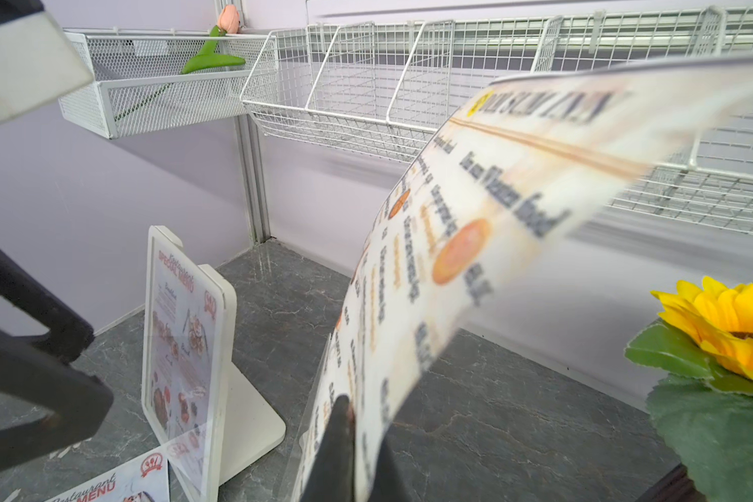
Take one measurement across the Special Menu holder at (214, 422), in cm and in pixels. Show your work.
Real span ≈ 24.0 cm
Opposite edges: (148, 242), (235, 475)
Span in the image = √((235 - 148)² + (475 - 242)²) = 249 px
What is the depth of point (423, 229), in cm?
9.2
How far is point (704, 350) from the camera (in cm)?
17.5
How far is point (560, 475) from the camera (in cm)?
34.7
